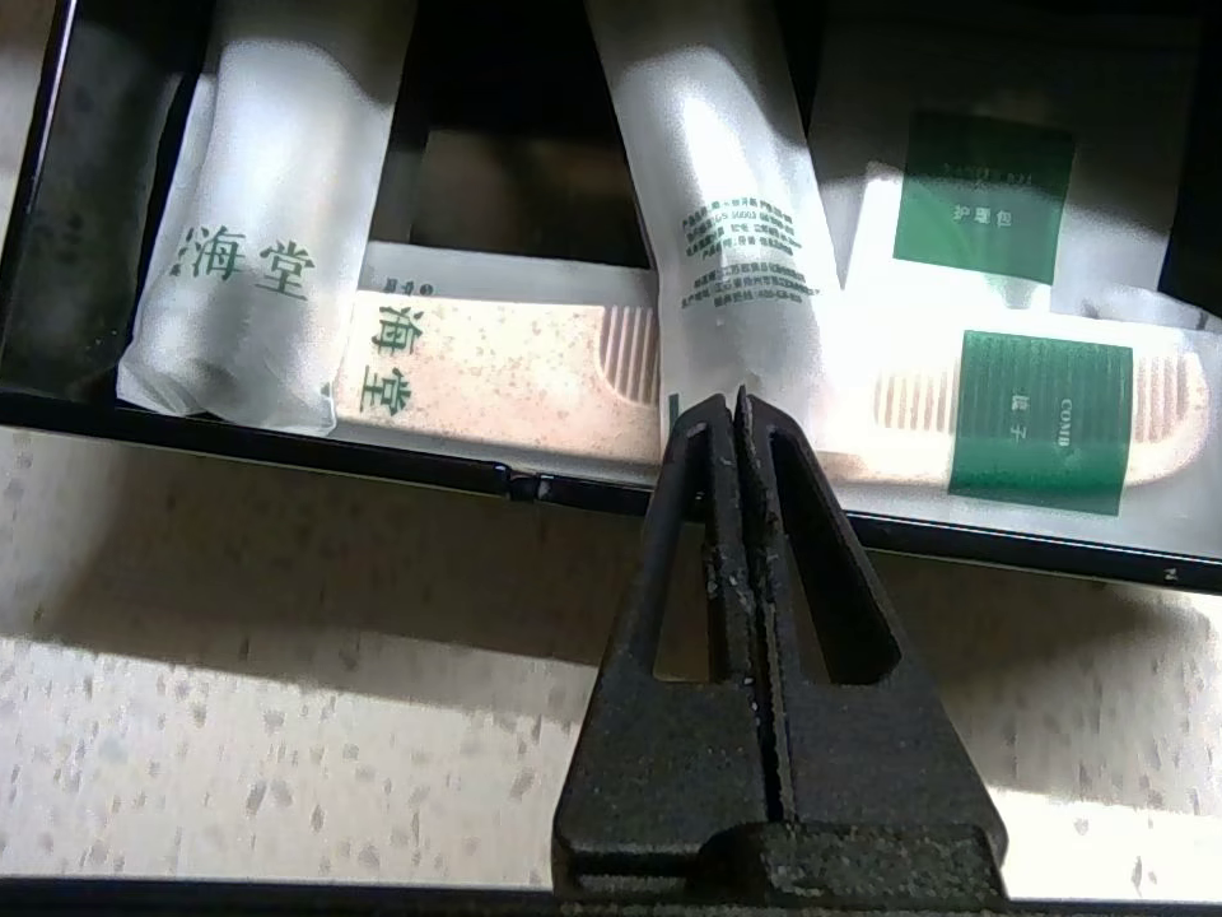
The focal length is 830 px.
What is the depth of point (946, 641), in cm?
16.0
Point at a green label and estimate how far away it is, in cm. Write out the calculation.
Position in the image: (1046, 390)
Opposite edges: (957, 414), (1129, 432)
Span in the image = √((1129 − 957)² + (432 − 414)²) = 173 px
True span ≈ 2.8 cm
Distance from the camera = focal length × true span ÷ span in the image = 830 × 2.8 ÷ 173 = 13.4 cm
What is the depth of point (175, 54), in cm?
14.6
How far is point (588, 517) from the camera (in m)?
0.164
